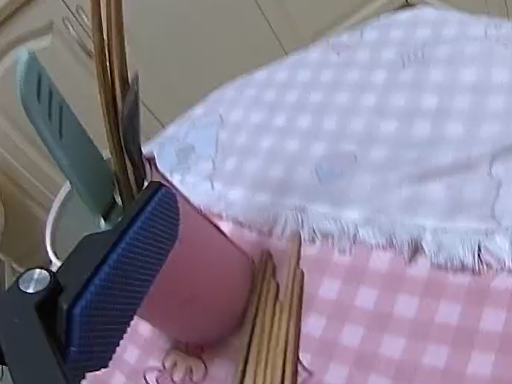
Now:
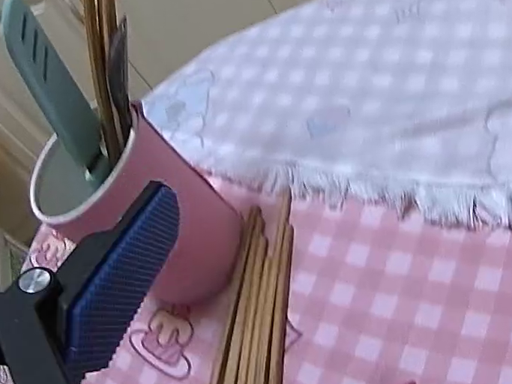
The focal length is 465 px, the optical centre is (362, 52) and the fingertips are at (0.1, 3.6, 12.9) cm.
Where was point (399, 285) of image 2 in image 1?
[406, 327]
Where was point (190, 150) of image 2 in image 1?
[200, 194]
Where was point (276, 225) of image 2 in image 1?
[287, 269]
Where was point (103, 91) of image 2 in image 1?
[116, 143]
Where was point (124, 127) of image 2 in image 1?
[137, 179]
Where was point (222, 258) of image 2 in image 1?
[233, 302]
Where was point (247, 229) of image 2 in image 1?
[258, 273]
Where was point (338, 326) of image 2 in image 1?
[348, 367]
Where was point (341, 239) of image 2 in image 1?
[350, 283]
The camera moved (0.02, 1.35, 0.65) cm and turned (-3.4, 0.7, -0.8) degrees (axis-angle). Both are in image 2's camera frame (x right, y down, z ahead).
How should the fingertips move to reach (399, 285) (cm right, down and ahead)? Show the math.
Match in image 1: (406, 327)
Lens distortion: too large to triangulate
Depth ≈ 21.5 cm
Right of the camera ≈ 1.9 cm
Down from the camera ≈ 11.9 cm
Offset = (right, down, depth) − fingertips = (1.9, 11.9, 21.5) − (0.1, 3.6, 12.9) = (1.8, 8.3, 8.6) cm
Is that point where the fingertips would close? no
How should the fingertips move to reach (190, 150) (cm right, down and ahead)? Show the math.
Match in image 1: (200, 194)
Lens distortion: too large to triangulate
Depth ≈ 32.8 cm
Right of the camera ≈ -13.0 cm
Down from the camera ≈ 7.4 cm
Offset = (right, down, depth) − fingertips = (-13.0, 7.4, 32.8) − (0.1, 3.6, 12.9) = (-13.1, 3.8, 19.9) cm
Is that point where the fingertips would close? no
